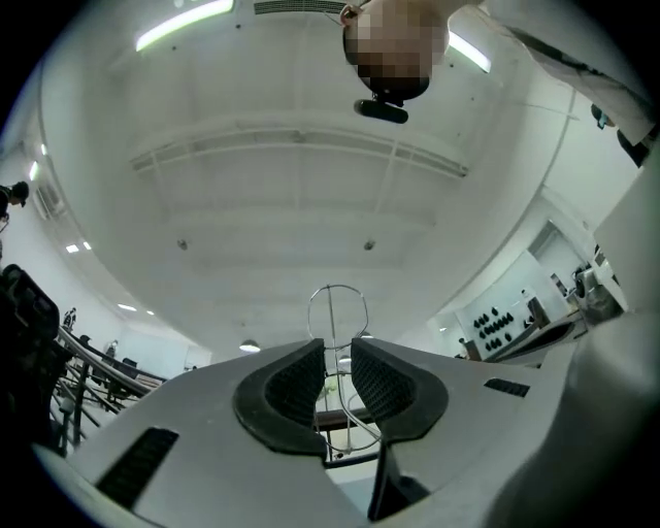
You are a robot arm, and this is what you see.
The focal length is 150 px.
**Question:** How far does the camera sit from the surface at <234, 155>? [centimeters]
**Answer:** 178.9 cm

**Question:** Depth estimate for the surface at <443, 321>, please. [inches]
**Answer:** 159.6 in

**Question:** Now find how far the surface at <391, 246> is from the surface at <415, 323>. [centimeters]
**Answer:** 210.0 cm

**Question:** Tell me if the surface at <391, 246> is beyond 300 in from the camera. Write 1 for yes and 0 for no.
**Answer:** 0

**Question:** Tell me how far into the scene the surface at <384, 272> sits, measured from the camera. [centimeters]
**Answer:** 401.9 cm

